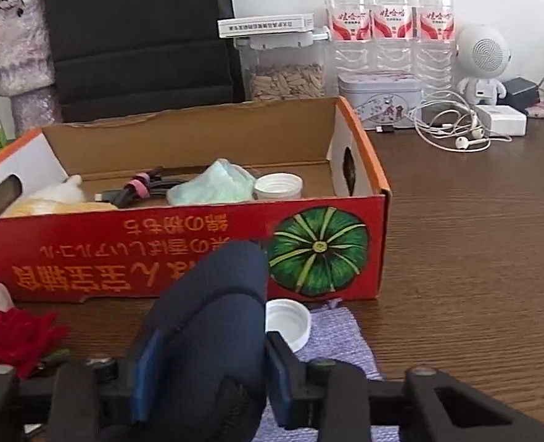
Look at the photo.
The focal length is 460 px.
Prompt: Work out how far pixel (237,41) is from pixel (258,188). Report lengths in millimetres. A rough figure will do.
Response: 257 mm

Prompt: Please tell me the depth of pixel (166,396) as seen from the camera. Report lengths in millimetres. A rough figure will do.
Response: 103 mm

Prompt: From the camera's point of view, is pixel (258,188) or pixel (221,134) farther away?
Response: Pixel (221,134)

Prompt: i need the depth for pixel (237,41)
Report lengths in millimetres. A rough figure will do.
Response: 547 mm

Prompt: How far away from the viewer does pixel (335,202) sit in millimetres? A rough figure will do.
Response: 240 mm

